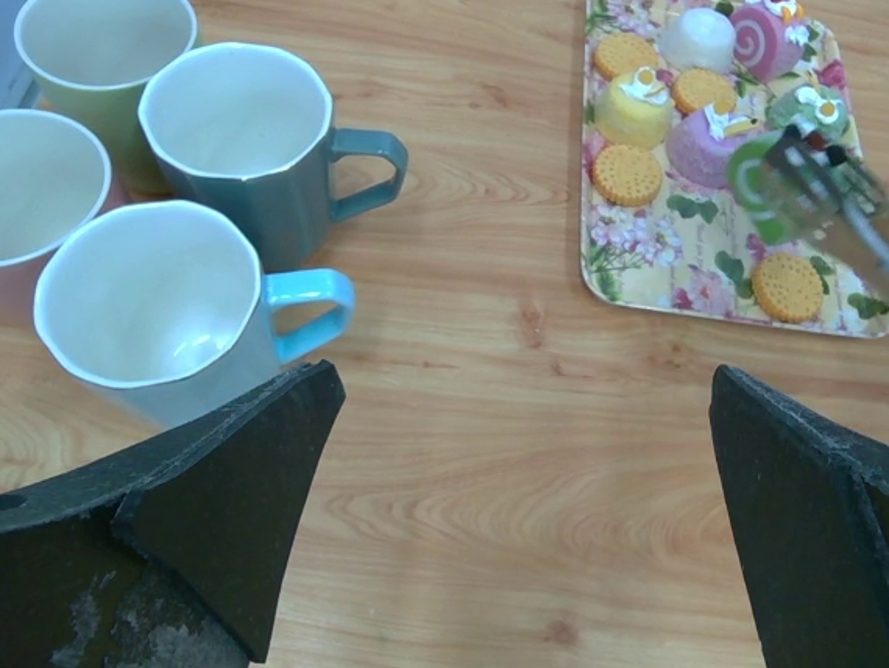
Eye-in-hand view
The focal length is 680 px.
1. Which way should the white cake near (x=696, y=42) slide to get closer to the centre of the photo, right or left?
Left
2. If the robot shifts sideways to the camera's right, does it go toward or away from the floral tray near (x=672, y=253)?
Toward
